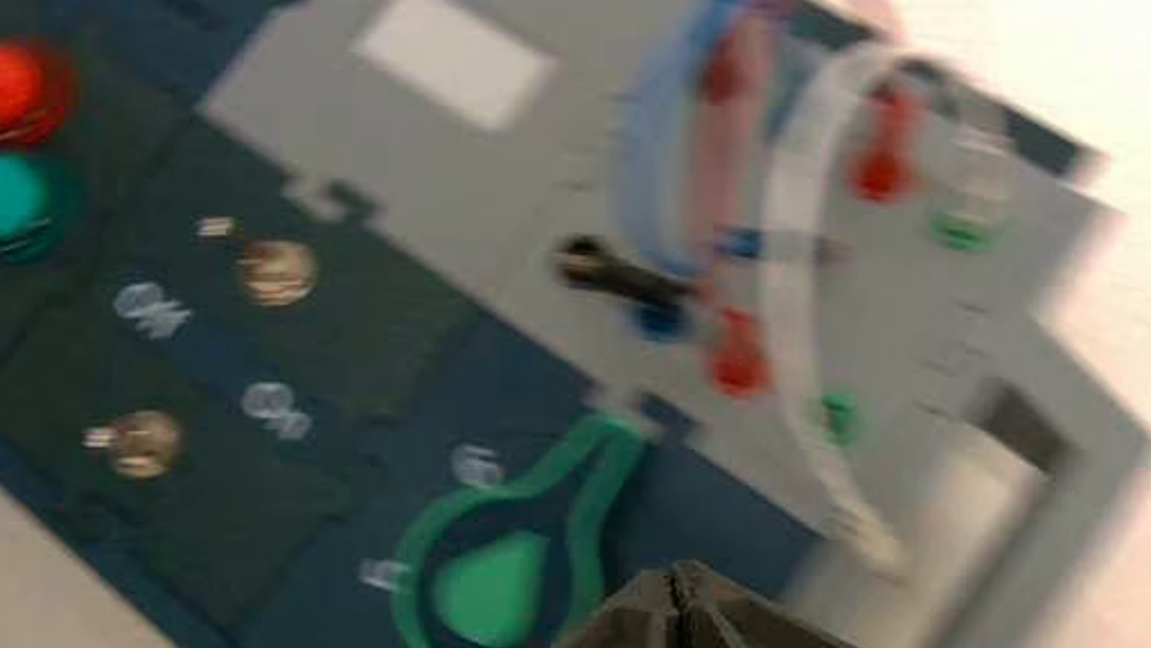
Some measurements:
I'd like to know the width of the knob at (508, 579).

Something like 0.023 m.

